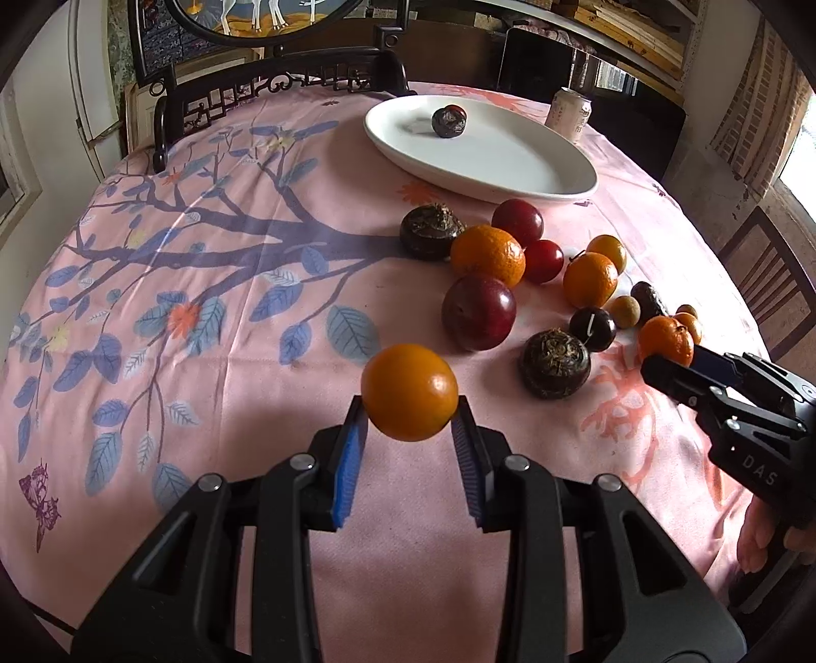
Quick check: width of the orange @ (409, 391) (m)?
Roughly 0.033 m
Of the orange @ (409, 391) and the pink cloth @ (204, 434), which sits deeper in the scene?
The pink cloth
